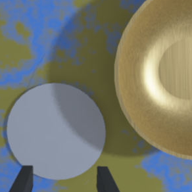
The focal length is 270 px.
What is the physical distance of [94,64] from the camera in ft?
0.84

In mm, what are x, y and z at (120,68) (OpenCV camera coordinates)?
(18, -21, 217)

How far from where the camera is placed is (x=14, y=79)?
25.7 cm

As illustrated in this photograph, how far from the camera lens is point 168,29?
244mm

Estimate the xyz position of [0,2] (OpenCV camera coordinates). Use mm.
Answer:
(-88, -85, 248)

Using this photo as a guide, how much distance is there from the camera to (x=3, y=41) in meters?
0.25

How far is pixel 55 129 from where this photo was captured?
25.9 cm

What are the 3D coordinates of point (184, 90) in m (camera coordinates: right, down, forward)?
(0.079, -0.005, 0.254)

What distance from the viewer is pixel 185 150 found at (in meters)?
0.22

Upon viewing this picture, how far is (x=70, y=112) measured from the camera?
25.7 cm

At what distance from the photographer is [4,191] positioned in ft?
0.89

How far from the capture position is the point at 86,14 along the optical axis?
249mm
